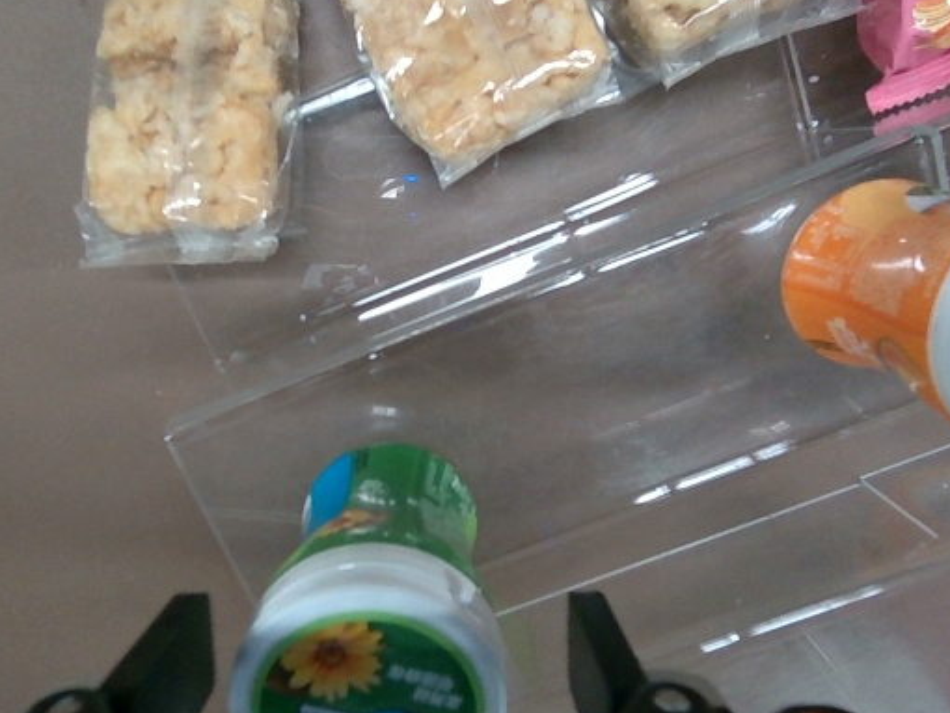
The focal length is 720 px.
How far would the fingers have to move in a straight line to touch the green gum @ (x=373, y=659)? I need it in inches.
0.8 inches.

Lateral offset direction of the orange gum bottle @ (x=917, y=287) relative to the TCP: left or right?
Right.

